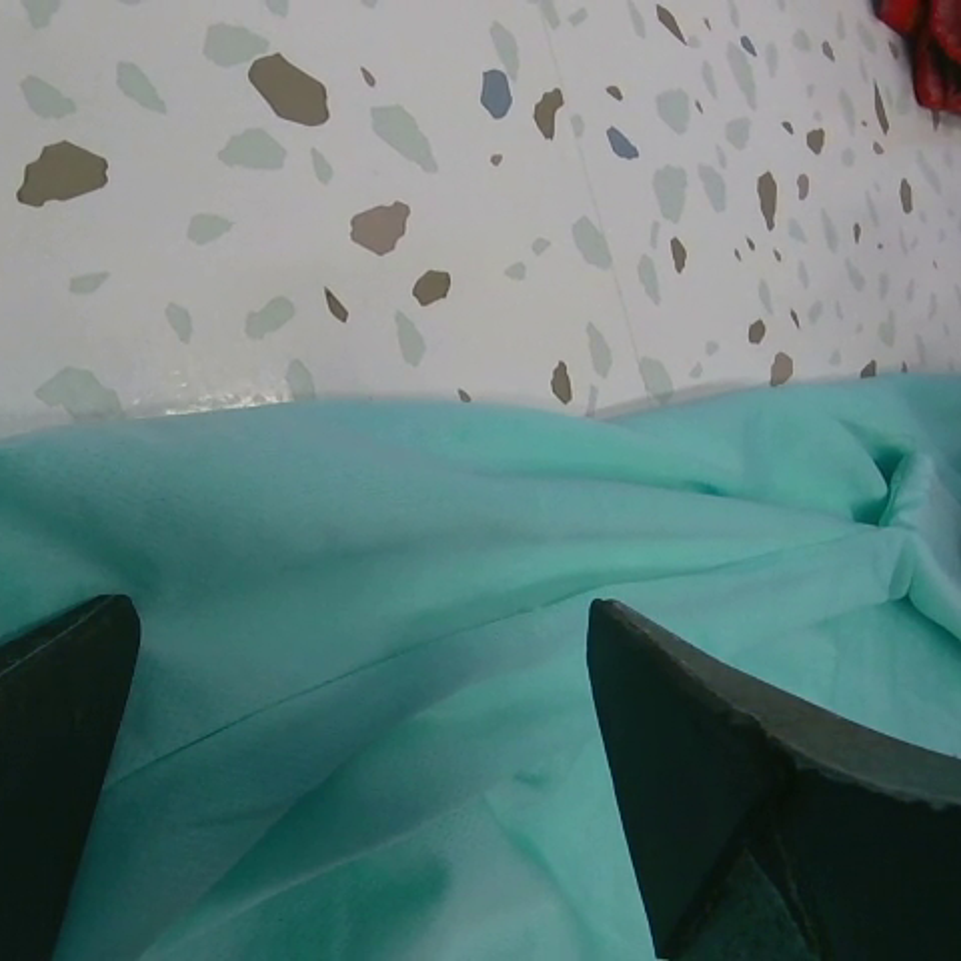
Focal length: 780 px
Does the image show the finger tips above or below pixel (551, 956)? above
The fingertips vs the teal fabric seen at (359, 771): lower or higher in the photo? higher
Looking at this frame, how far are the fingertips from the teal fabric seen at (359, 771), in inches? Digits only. 1.7
